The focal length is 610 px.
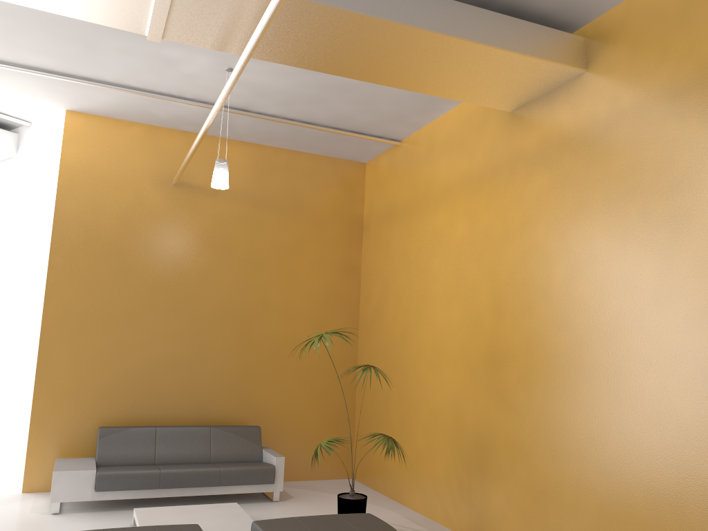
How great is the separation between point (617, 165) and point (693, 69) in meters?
0.82

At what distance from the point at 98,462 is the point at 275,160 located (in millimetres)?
4375

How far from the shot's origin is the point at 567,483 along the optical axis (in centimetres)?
479

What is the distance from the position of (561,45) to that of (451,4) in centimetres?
104

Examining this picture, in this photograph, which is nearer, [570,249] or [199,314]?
[570,249]

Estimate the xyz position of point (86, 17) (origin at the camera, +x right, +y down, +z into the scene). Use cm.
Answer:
(-191, -178, 439)

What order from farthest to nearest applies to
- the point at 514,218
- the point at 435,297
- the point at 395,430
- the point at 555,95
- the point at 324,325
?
the point at 324,325
the point at 395,430
the point at 435,297
the point at 514,218
the point at 555,95

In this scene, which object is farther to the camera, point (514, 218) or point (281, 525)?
point (514, 218)

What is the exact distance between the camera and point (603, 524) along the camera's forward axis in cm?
442

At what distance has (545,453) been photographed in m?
5.04

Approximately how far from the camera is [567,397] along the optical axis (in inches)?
192

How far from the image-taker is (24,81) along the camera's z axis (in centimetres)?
672

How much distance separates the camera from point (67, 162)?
743 centimetres

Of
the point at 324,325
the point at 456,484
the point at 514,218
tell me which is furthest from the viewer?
the point at 324,325

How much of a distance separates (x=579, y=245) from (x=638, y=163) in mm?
787

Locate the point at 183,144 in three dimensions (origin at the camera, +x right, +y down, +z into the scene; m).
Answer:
(-2.23, -1.59, 8.02)

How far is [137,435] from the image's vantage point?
7040mm

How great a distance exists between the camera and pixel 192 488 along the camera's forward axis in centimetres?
661

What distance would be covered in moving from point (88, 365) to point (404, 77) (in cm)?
498

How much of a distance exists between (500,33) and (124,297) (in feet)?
17.4

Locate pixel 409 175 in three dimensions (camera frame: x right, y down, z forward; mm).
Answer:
(703, -1130, 7741)

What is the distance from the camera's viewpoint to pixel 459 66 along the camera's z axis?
499cm

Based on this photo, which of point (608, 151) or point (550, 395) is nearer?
point (608, 151)
